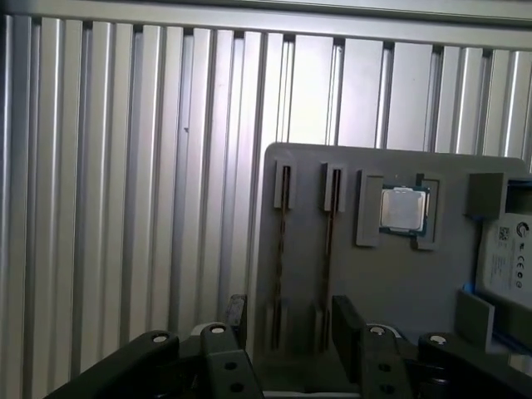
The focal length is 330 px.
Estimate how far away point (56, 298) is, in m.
0.262
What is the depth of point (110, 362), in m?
0.087
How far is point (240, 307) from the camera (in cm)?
13.3
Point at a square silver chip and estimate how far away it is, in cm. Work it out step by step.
Location: (403, 204)
Endpoints: (380, 208), (425, 211)
Size in the image = √((425 − 380)² + (211 − 208)²) = 45 px
Actual size ≈ 3.2 cm
Depth = focal length × actual size / size in the image = 330 × 3.2 / 45 = 23.5 cm
